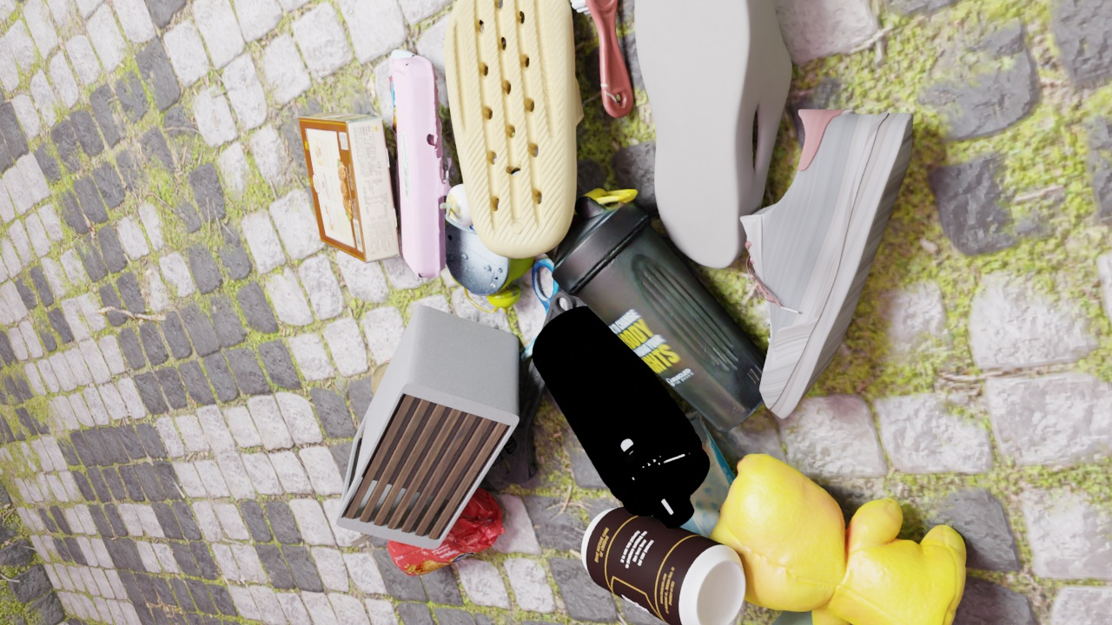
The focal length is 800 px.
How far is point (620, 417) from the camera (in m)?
0.633
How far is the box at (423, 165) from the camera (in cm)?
77.5
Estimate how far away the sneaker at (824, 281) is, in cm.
58.4
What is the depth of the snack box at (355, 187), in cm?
84.6
